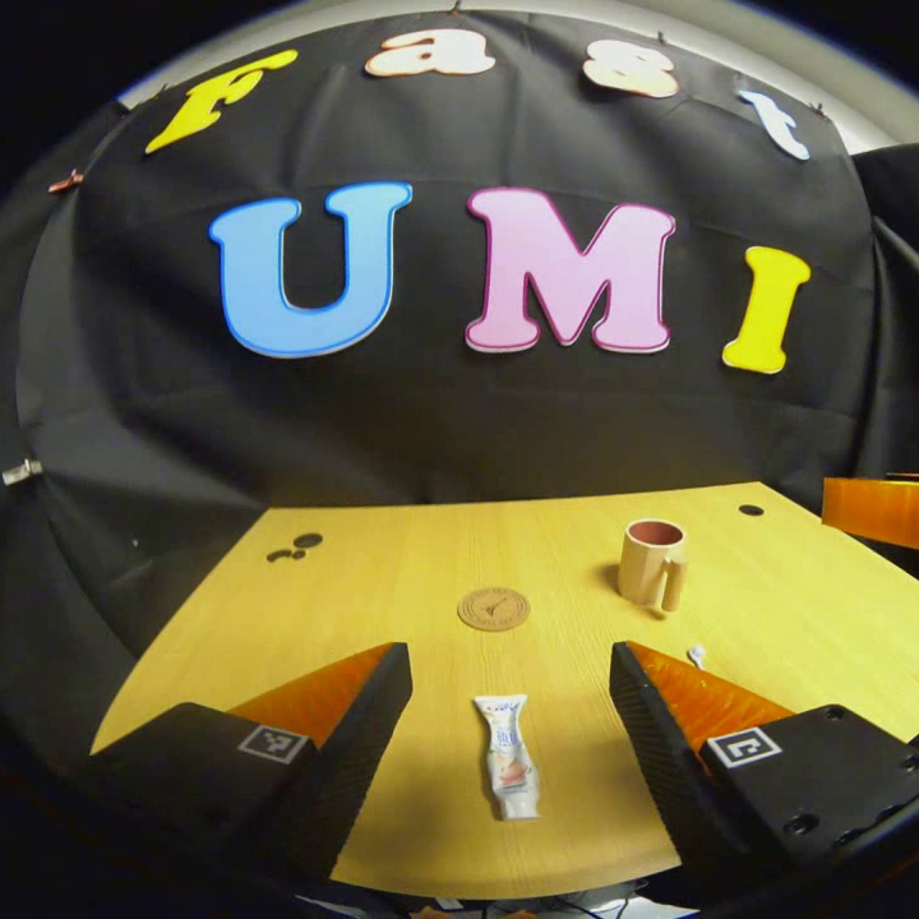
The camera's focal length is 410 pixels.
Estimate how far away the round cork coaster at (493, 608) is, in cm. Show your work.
Actual size ≈ 9.4 cm
Opposite edges: (457, 609), (530, 609)
Apparent size = 530 − 457 = 73 px
Distance from the camera = focal length × actual size / apparent size = 410 × 9.4 / 73 = 52.8 cm
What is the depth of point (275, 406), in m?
0.64
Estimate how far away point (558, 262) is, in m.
0.58
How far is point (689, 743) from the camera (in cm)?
7.5
